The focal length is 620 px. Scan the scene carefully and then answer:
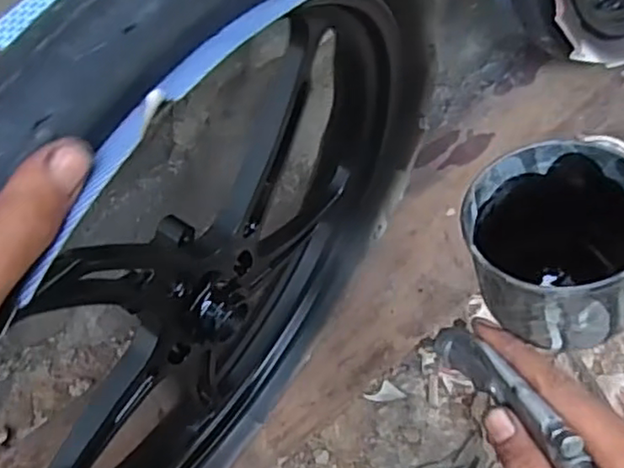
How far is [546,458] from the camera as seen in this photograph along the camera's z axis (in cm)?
32.7

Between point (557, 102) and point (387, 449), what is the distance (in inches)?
20.19

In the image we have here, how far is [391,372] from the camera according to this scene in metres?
0.730

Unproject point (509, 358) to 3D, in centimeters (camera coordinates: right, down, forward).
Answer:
(9.8, 6.5, 33.7)

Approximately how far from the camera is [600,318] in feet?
1.010

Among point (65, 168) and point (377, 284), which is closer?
point (65, 168)

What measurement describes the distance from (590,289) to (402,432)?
1.507 ft

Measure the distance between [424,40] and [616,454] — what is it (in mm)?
280

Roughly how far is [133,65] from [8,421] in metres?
0.598

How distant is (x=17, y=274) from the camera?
0.179 meters

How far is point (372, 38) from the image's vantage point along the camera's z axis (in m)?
0.427

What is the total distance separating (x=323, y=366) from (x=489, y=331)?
0.363m

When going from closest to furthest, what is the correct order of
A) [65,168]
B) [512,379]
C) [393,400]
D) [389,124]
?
1. [65,168]
2. [512,379]
3. [389,124]
4. [393,400]

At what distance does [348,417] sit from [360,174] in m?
0.294

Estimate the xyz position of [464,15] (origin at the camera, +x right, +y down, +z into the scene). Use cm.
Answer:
(20.1, -29.8, 89.8)

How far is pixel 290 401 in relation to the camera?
2.193 feet

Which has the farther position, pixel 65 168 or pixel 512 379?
pixel 512 379

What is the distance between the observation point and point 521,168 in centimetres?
33.1

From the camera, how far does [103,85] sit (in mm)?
201

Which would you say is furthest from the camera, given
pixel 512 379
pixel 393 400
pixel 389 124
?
pixel 393 400

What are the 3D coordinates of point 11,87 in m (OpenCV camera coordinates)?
(-0.099, -0.049, 0.192)

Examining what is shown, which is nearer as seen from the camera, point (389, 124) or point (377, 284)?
point (389, 124)

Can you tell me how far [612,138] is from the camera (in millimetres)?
851
